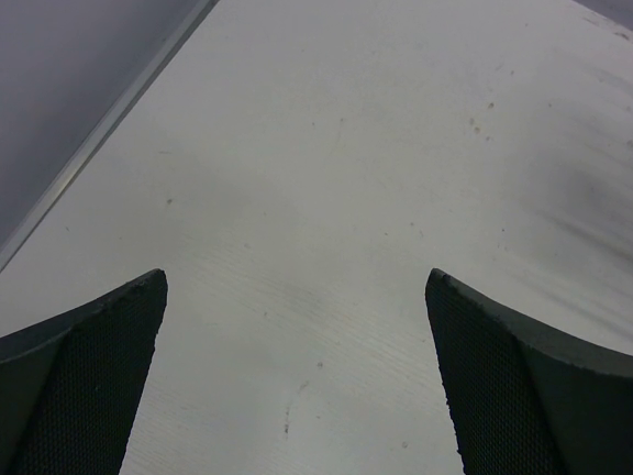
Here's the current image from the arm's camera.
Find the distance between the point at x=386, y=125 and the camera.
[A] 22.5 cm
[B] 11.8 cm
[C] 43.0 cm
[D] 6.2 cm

C

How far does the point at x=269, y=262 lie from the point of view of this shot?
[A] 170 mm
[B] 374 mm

B

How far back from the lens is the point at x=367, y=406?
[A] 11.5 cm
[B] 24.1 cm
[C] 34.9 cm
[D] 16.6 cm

C

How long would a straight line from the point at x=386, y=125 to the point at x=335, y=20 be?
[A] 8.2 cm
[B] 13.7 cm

B

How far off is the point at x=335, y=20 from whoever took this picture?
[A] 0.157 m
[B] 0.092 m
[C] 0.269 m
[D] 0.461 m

D

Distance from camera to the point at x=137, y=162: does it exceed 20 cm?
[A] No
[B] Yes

B

